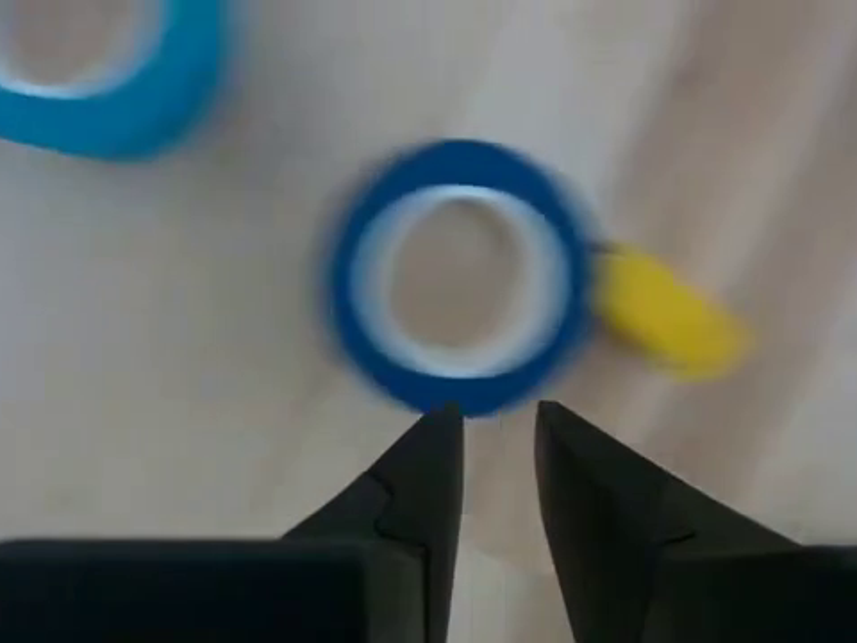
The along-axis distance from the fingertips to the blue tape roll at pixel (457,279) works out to 5 centimetres.
